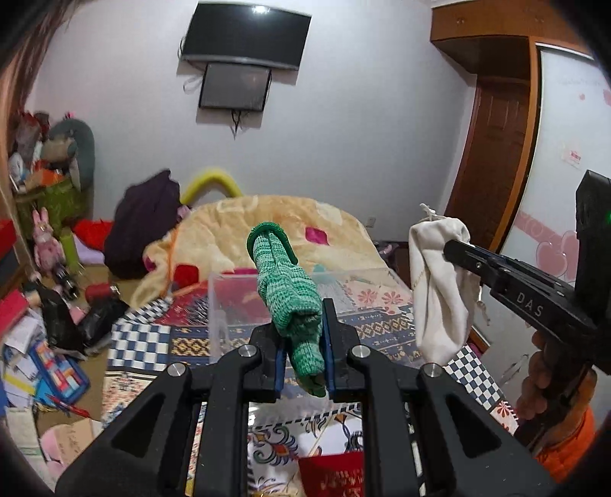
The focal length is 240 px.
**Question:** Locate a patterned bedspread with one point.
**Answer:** (x=141, y=344)

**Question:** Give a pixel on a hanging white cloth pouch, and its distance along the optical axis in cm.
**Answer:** (x=439, y=291), 17.0 cm

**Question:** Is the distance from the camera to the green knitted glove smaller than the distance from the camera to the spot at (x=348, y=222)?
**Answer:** yes

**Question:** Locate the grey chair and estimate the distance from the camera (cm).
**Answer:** This photo doesn't show any grey chair.

